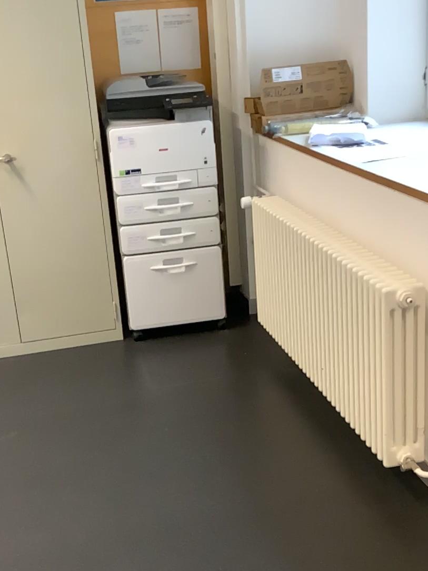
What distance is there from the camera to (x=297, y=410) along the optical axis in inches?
130

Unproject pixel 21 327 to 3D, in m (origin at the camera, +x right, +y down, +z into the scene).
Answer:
(-0.94, 0.21, 4.08)

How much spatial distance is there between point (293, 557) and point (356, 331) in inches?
30.2

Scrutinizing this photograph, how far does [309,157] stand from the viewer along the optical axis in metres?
3.35

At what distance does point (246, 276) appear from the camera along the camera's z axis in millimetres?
4302

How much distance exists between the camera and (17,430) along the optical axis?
3311 millimetres

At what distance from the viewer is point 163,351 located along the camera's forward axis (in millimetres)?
4002

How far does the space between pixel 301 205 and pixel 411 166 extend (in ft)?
2.30

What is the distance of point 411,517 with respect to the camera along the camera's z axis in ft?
8.39

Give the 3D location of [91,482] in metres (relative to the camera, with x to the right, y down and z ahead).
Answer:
(-0.43, 0.69, 2.91)

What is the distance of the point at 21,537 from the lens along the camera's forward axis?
2.61 meters

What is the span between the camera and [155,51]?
436cm

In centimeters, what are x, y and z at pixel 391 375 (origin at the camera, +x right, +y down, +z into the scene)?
(55, 28, 259)

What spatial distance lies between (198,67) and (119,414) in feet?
6.39

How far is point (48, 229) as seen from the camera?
397cm
